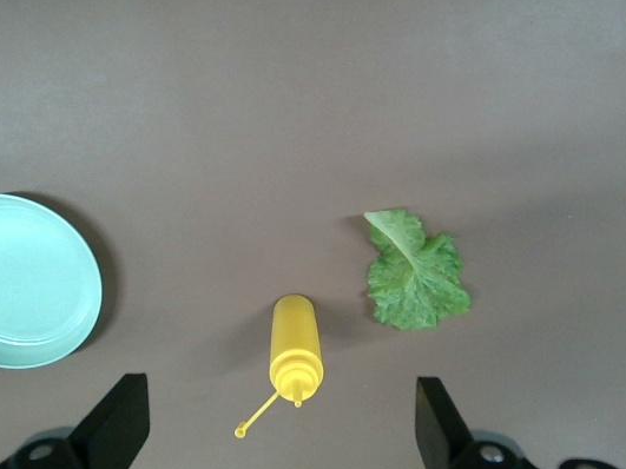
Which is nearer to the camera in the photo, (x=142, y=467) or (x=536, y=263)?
(x=536, y=263)

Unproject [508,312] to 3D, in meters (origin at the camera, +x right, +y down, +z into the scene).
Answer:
(0.237, 0.095, 0.551)

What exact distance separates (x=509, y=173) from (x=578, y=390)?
0.30 meters

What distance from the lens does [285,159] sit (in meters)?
0.49

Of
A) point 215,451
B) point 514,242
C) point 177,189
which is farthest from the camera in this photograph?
point 215,451

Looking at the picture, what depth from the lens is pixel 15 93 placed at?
18.26 inches

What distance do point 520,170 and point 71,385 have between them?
1.911 feet

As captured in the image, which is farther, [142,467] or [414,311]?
[142,467]

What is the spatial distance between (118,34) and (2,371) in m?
0.41

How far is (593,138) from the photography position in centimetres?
50.1

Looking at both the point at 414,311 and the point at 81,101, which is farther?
the point at 414,311

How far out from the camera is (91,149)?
0.48 meters

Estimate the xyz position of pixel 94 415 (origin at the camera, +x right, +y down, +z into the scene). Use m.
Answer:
(-0.059, 0.049, 0.124)

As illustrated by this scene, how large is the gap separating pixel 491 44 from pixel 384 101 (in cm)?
12.6

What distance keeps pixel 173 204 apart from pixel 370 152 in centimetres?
22.2

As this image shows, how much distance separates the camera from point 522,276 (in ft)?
1.77

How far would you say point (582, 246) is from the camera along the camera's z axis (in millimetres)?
533

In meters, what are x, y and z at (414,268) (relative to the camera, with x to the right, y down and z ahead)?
(0.113, 0.037, 0.510)

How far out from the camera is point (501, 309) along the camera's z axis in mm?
549

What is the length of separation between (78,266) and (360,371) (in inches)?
13.71

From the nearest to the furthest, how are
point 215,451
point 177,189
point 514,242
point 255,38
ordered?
point 255,38 < point 177,189 < point 514,242 < point 215,451

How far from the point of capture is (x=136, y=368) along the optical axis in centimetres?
54.8

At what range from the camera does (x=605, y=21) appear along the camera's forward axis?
0.47 metres
